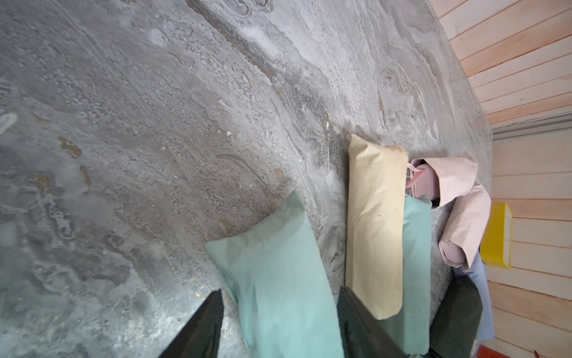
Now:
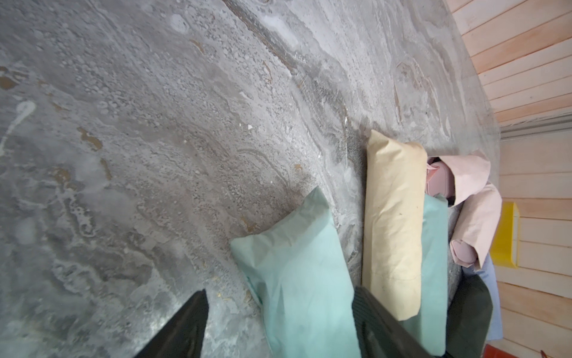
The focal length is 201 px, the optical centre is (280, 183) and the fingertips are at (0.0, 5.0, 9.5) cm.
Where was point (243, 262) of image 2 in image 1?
[217, 263]
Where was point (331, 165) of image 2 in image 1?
[312, 168]
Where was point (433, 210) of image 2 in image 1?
[415, 212]
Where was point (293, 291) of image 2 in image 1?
[266, 291]
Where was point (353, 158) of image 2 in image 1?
[336, 162]
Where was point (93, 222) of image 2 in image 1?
[72, 225]
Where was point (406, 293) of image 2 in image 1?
[386, 292]
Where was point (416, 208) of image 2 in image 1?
[395, 209]
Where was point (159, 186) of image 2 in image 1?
[137, 190]
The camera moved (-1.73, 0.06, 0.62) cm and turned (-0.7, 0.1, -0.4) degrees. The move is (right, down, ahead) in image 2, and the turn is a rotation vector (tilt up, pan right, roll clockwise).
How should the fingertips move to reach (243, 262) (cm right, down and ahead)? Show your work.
Same point in image 1: (217, 263)
Lens distortion: small
Without the rotation = (217, 263) rotated by (0.7, -0.1, 0.4) degrees = (216, 260)
Parallax in x = 216 − 243 = -27 px
Pixels from centre = 216 − 280 = -64 px
Depth = (focal length × move right − pixels from centre × move ahead) / parallax = (201 × (-1.73) − (-64) × 0.62) / (-27) = (-347.73 − (-39.68)) / (-27) = -308.05 / (-27) = 11.4 cm
Right of the camera ≈ -2.1 cm
Down from the camera ≈ 4.2 cm
Offset = (right, down, depth) − fingertips = (-2.1, 4.2, 11.4) − (0.0, 5.0, 9.5) = (-2.1, -0.8, 1.9) cm
Between the fingers? no
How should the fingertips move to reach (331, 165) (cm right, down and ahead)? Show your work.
Same point in image 1: (312, 168)
Lens distortion: small
Without the rotation = (312, 168) rotated by (0.7, -0.1, 0.4) degrees = (312, 166)
Parallax in x = 312 − 331 = -19 px
Pixels from centre = 312 − 280 = 32 px
Depth = (focal length × move right − pixels from centre × move ahead) / parallax = (201 × (-1.73) − 32 × 0.62) / (-19) = (-347.73 − 19.84) / (-19) = -367.57 / (-19) = 19.3 cm
Right of the camera = (x − centre x) × depth / focal length = (331 − 280) × 19.3 / 201 = 4.9 cm
Down from the camera = (y − centre y) × depth / focal length = (165 − 183) × 19.3 / 201 = -1.7 cm
Offset = (right, down, depth) − fingertips = (4.9, -1.7, 19.3) − (0.0, 5.0, 9.5) = (4.9, -6.7, 9.8) cm
Between the fingers? no
